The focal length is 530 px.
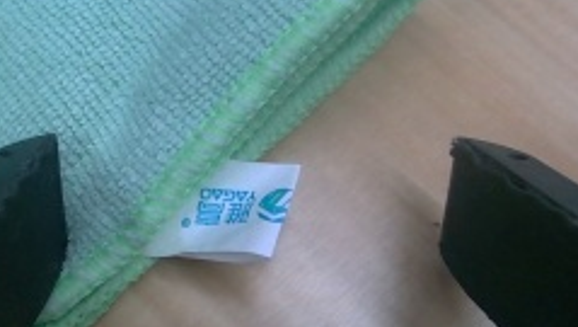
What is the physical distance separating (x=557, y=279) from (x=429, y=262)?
3.7cm

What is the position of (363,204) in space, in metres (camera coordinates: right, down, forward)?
(0.015, 0.008, 0.113)

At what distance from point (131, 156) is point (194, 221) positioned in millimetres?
15

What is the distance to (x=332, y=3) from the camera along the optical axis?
3.41 inches

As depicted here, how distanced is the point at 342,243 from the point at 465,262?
2.6 cm

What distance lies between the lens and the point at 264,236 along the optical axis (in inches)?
3.65

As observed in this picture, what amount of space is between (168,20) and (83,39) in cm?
1.6

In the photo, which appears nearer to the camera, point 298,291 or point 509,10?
point 298,291

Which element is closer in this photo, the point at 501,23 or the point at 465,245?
the point at 465,245

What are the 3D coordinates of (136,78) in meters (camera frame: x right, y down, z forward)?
(-0.027, -0.015, 0.089)

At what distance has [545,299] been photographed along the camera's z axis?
75 millimetres

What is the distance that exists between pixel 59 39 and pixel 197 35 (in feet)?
0.09

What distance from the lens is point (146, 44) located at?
9.1cm

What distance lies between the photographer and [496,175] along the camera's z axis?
82 millimetres

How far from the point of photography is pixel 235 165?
0.09 metres

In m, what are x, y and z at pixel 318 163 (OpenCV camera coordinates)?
(0.006, 0.000, 0.115)

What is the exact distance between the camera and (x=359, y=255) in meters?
0.11

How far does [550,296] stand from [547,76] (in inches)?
2.89

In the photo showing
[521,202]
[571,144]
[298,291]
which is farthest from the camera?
[571,144]

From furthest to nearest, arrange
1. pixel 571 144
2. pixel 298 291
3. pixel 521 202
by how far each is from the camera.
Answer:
pixel 571 144, pixel 298 291, pixel 521 202

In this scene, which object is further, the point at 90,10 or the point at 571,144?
the point at 571,144

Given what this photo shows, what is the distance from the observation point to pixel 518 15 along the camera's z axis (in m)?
0.14

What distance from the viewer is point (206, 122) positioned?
0.09 meters
